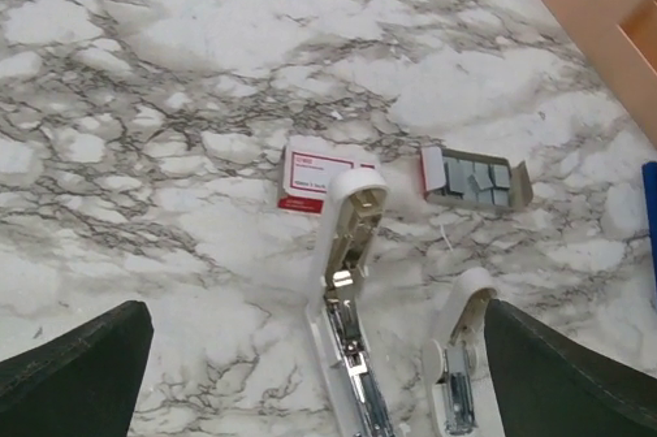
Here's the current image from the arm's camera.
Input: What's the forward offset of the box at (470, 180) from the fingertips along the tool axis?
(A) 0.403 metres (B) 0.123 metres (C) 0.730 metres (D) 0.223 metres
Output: D
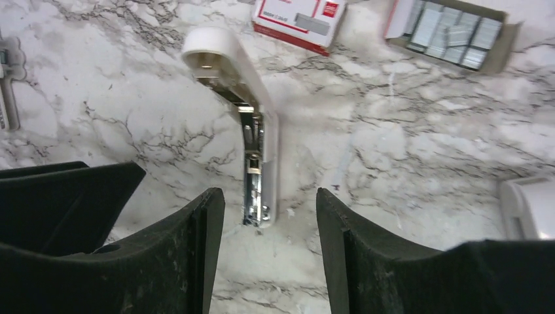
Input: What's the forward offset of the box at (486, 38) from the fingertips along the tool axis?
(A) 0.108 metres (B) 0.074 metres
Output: A
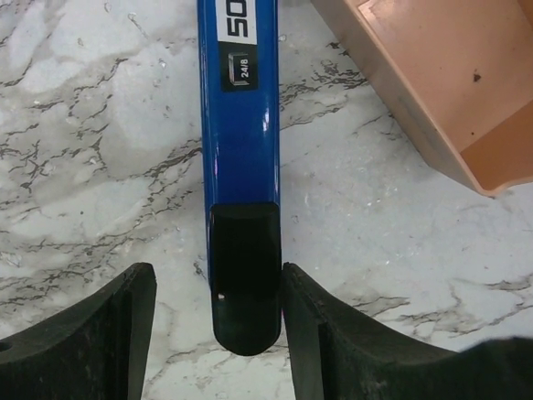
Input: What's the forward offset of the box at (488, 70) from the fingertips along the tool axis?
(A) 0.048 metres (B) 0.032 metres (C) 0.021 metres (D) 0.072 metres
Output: D
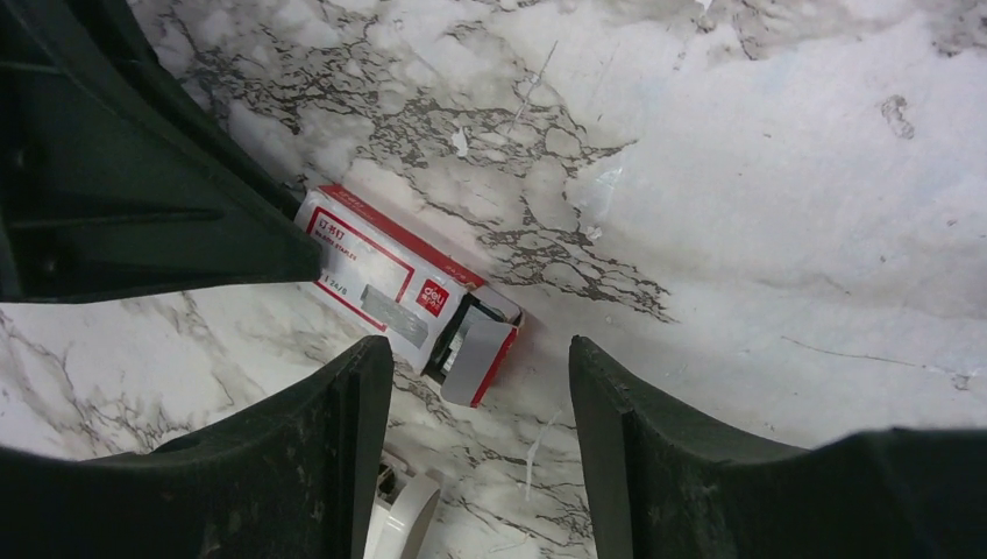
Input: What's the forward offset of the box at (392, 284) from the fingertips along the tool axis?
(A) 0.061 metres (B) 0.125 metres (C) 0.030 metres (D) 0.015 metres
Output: C
